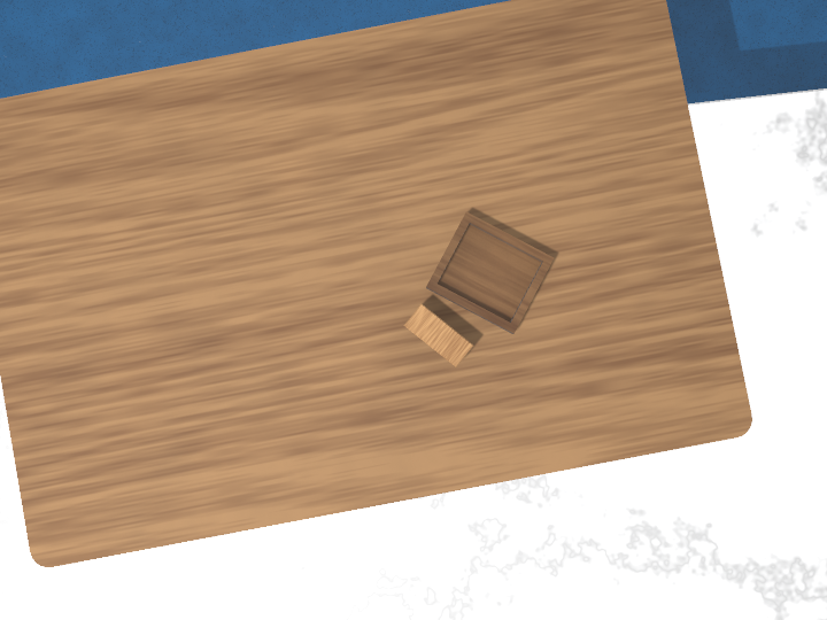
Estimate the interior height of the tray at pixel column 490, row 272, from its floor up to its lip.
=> Approx. 8mm.
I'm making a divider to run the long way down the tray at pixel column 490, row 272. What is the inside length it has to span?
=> Approx. 67mm.
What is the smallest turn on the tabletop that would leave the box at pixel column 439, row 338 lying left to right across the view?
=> Approx. 39°.
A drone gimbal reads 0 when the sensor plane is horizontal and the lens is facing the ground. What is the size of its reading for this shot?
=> Approx. 2°.
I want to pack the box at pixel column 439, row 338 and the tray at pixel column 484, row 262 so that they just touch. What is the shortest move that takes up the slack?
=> Approx. 14mm.
